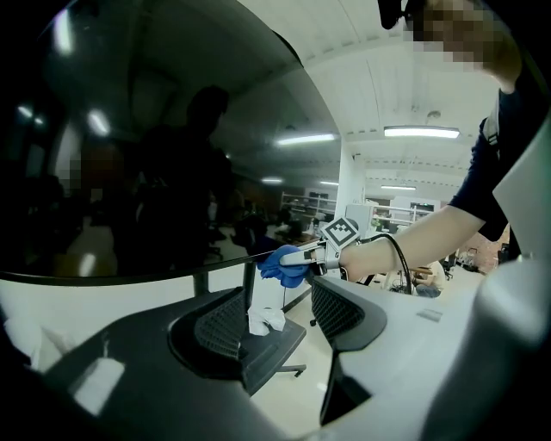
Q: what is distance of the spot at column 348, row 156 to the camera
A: 244.2 cm.
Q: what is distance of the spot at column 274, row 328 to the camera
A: 45.6 cm.
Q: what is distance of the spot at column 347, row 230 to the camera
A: 26.5 cm.
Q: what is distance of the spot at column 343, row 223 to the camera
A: 27.6 cm.
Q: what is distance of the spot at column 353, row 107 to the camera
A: 148.2 cm.
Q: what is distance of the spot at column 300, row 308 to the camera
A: 139.2 cm.
